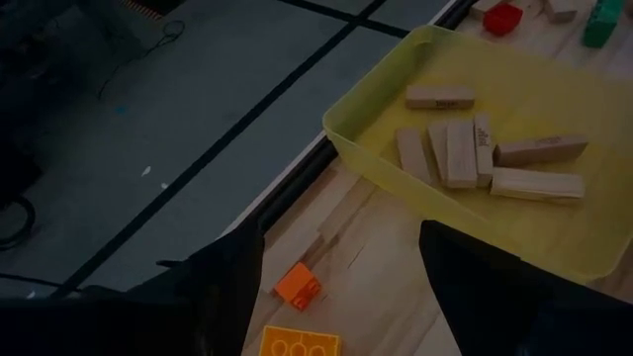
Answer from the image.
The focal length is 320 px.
* **shift to point the gripper at the small orange brick:** Left: 1.1 inches / down: 4.9 inches.
* **axial distance tip to the small orange brick:** 5.2 inches.
